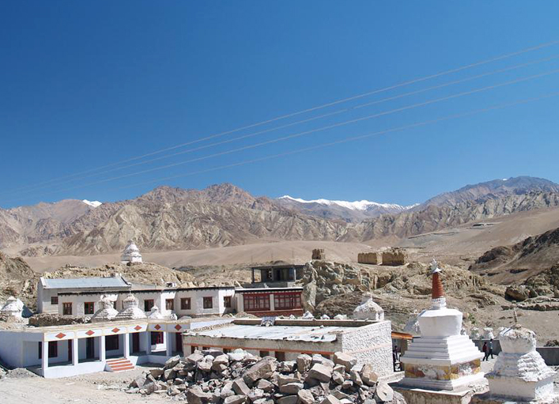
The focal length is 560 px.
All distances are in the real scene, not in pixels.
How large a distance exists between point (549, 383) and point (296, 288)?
26.1 m

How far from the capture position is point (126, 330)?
2845 centimetres

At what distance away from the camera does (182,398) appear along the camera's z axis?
1743 cm

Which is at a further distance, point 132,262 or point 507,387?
point 132,262

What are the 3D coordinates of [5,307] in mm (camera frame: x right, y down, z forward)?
(-20832, 8026, 42620)

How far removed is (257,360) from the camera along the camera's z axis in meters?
18.1

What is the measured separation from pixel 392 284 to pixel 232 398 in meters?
35.0

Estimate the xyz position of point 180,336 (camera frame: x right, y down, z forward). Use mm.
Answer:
(-5133, 6996, 29046)

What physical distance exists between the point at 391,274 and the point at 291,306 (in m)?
14.7

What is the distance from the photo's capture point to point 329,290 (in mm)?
45404

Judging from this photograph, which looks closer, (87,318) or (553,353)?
(553,353)

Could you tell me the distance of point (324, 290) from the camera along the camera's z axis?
45.1m

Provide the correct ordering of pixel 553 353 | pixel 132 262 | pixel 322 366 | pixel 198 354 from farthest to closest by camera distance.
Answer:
pixel 132 262 > pixel 553 353 > pixel 198 354 > pixel 322 366

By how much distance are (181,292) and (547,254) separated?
5942 cm

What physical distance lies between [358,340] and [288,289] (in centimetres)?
2047

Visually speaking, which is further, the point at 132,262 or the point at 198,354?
the point at 132,262

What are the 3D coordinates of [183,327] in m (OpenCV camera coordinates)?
(-4.84, 6.32, 28.04)

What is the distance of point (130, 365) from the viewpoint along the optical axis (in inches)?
1090

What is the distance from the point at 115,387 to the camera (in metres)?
21.6

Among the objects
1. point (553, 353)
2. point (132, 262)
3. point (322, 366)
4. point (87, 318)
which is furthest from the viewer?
point (132, 262)

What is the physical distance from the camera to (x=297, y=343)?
20741mm

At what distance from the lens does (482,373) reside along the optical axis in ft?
64.3

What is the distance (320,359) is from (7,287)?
4821 cm
